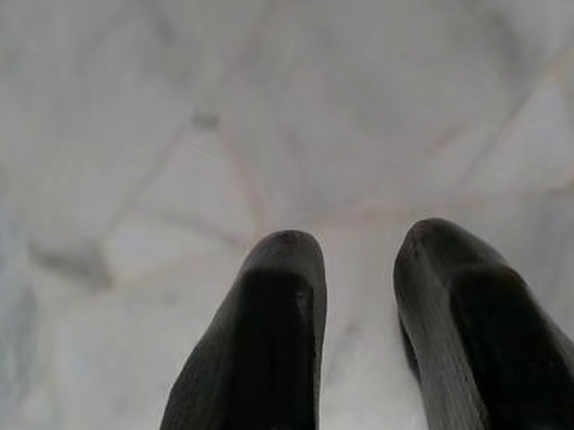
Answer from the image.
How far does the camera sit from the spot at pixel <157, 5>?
0.813 meters

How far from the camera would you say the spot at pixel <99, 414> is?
0.744 meters

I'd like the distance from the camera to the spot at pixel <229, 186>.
0.732 meters

